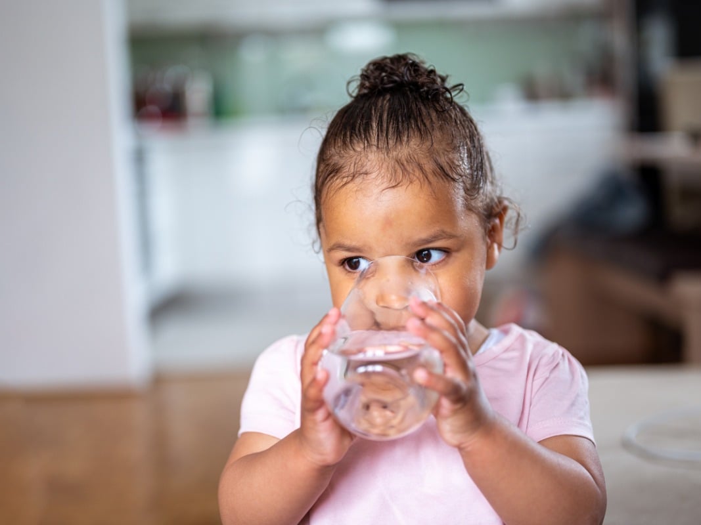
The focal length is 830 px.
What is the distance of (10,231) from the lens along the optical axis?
285 centimetres

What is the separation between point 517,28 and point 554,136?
86 cm

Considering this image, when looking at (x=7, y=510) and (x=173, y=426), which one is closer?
(x=7, y=510)

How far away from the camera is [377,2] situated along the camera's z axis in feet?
15.5

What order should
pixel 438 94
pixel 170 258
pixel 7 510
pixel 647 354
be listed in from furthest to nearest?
pixel 170 258 > pixel 647 354 > pixel 7 510 > pixel 438 94

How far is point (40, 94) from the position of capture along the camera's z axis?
280 centimetres

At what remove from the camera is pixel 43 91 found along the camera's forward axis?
279 centimetres

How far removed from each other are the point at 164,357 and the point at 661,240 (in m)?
1.96

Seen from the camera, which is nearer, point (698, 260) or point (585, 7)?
point (698, 260)

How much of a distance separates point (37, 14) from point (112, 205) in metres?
0.68

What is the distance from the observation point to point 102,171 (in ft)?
9.29

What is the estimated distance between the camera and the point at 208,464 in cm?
219

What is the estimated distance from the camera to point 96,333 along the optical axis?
2.92 meters

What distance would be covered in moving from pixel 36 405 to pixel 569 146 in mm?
3095

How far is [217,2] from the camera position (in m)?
4.68

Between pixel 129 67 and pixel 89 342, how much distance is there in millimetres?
2535

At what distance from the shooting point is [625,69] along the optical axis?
452 centimetres

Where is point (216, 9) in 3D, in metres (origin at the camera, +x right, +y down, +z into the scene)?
(-0.76, -1.43, 4.70)

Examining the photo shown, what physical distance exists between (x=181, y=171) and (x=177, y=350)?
137cm

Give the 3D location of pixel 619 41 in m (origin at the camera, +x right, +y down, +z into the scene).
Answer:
(1.48, -1.21, 4.55)

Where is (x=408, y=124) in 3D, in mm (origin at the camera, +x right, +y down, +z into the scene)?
(55, -130, 783)

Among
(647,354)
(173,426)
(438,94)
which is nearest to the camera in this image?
(438,94)

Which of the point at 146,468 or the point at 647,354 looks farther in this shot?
the point at 647,354
